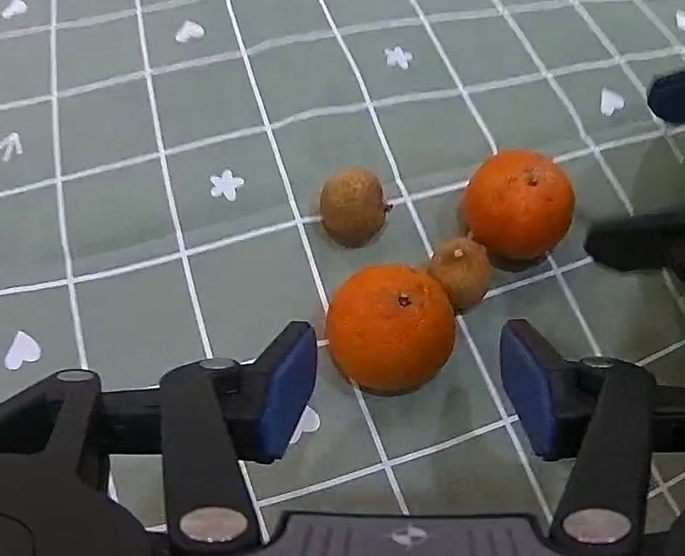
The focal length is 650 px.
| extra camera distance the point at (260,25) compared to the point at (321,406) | 3 inches |
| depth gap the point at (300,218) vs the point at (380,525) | 8 inches |
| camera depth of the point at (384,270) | 9 inches |
